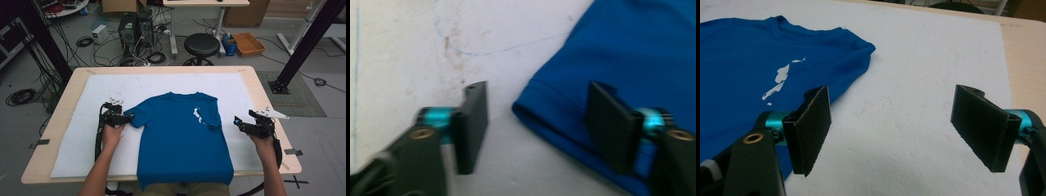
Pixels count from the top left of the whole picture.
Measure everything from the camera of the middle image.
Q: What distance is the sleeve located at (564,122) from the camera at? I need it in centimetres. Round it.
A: The sleeve located at (564,122) sits about 11 cm away.
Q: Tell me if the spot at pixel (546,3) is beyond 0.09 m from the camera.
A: yes
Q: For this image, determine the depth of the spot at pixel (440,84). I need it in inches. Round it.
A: The spot at pixel (440,84) sits about 5 in away.
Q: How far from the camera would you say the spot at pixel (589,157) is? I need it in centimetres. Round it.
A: Its depth is about 10 cm.
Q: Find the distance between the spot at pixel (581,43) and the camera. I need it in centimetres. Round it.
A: Somewhere near 13 cm.
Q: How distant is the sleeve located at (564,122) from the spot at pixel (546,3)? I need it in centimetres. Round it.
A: It's about 10 cm.
